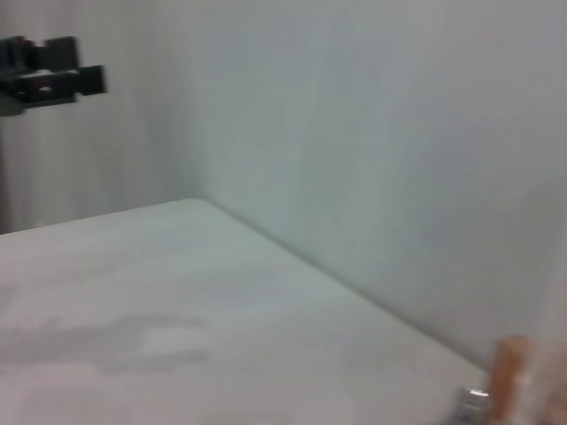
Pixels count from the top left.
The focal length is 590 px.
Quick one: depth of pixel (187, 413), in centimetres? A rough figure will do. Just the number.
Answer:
46
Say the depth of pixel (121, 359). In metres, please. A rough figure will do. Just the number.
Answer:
0.52
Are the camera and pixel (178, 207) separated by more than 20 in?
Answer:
Yes
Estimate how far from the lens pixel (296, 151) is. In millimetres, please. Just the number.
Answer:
683
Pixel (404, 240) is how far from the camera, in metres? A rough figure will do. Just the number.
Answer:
0.57
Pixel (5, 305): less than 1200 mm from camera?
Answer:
Yes
